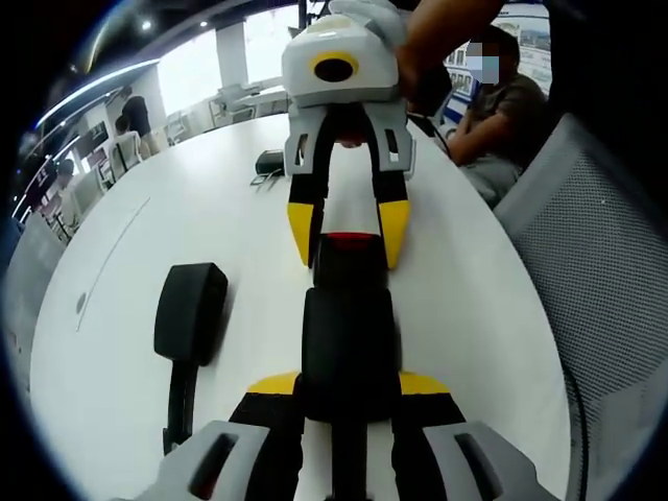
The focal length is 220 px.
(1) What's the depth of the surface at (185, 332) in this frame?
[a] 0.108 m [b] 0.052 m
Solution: a
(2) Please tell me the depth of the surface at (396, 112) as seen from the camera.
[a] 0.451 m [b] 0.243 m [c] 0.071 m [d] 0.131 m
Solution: d
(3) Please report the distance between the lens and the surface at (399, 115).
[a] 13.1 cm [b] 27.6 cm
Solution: a
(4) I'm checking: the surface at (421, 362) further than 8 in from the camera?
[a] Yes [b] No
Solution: b
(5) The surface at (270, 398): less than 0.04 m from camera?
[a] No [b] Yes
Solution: a
